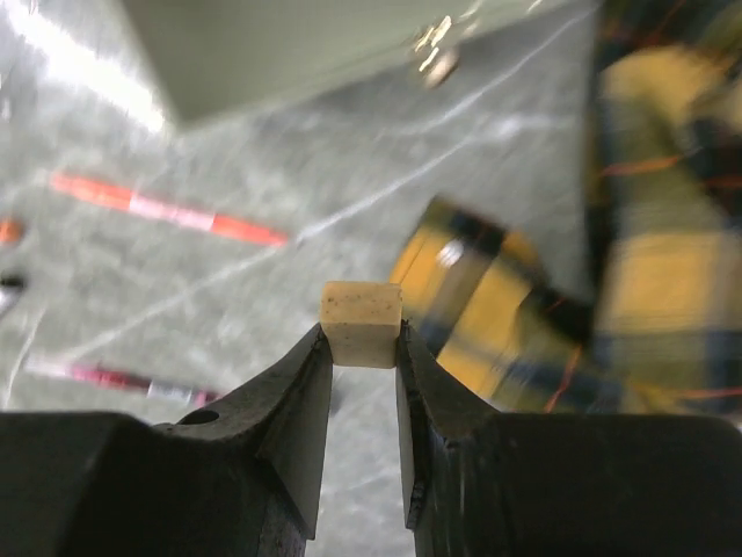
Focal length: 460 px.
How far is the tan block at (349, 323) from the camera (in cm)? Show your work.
Physical size ≈ 2.2 cm
Opposite edges: (321, 322), (400, 326)
Size in pixels = √((400 - 321)² + (326 - 322)²) = 79 px
Distance = focal length × physical size / size in pixels = 460 × 2.2 / 79 = 12.8 cm
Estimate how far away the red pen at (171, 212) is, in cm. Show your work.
Physical size ≈ 14.0 cm
Opposite edges: (51, 180), (284, 243)
Size in pixels = √((284 - 51)² + (243 - 180)²) = 241 px
Distance = focal length × physical size / size in pixels = 460 × 14.0 / 241 = 26.7 cm
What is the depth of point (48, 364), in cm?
32.5
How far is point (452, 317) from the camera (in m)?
0.313
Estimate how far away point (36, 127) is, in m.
0.253
